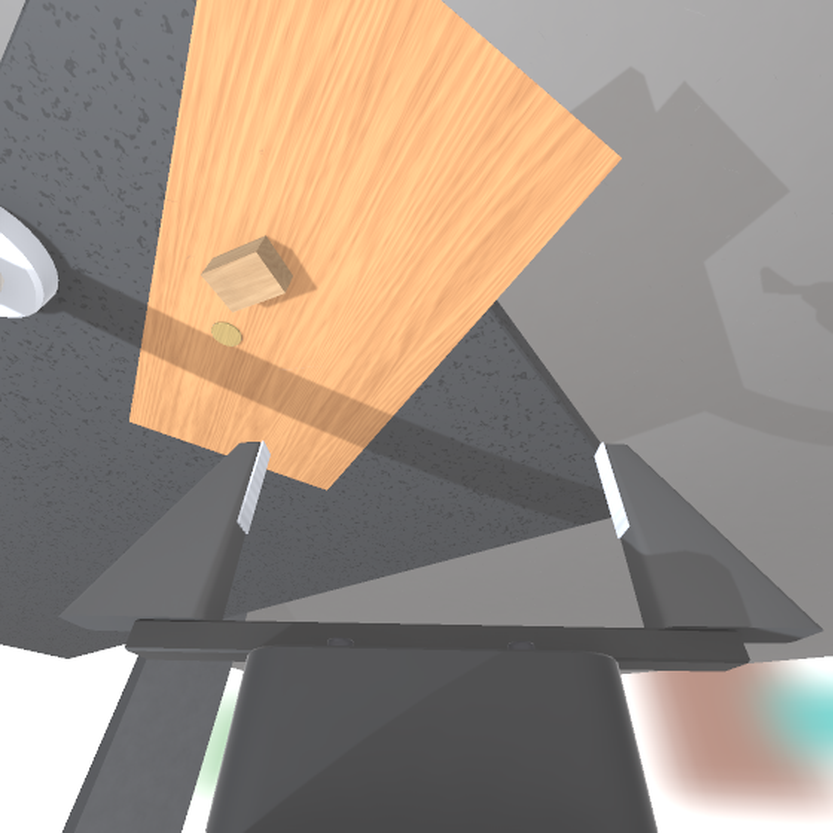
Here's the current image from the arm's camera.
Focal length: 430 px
Is the target, the coin, left or right of where the fingers are?
Left.
Find: distance between gripper tips and the block.
22.1 centimetres.
how much to nudge the hand left or right for the spot at pixel (345, 5)
4.1 centimetres left.
Can you confirm the spot at pixel (2, 164) lies to the right of the end effector?
No.
In the direction the fingers point, how far is the coin ahead of the jaws?
19.6 centimetres.
How far ahead of your fingertips is the spot at pixel (345, 5), counting only the way the gripper faces?
20.1 centimetres.
